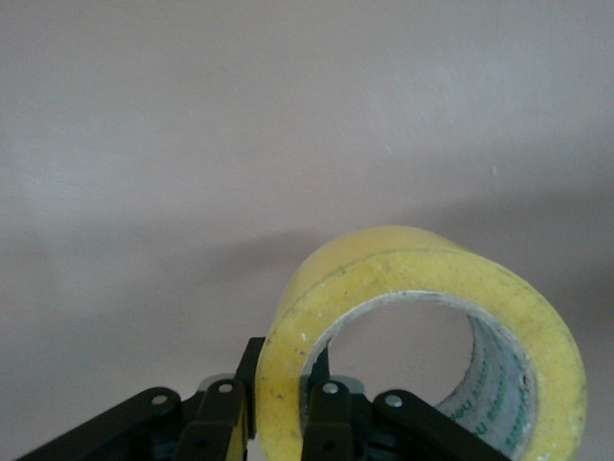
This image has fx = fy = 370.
Query: Give me the range from the camera to the tape @ (422,335).
Result: 0.324 metres
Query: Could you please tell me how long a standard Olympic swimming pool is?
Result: A standard Olympic swimming pool is 50 metres long.
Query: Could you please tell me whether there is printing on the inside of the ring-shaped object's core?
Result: Yes, there is green printing on the inside of the core.
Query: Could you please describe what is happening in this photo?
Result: A black gripper is holding a roll of yellowish tape by its rim, with one finger inside the roll and the other outside. Behind it is a plain, pale greyish surface with soft shadows.
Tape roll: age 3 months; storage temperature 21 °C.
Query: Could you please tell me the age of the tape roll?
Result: 3 months
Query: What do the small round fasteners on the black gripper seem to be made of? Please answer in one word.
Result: Metal
Query: Measure the tape @ (422,335) to pixel (160,232), straight line.
Result: 0.237 metres
Query: If you measured straight from pixel (305,65) to pixel (81,144) with a ruler, what would you get?
Result: 0.182 metres
